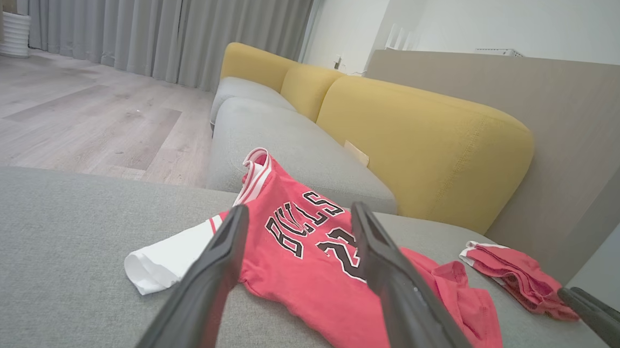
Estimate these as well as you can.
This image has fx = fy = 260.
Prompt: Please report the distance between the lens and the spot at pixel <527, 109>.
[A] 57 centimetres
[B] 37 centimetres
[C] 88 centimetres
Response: C

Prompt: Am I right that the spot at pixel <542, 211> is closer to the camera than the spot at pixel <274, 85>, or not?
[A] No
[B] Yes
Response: B

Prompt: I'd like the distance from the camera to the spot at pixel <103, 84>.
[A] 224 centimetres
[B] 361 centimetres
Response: A

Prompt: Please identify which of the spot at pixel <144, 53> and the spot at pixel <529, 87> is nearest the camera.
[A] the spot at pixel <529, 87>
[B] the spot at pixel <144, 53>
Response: A

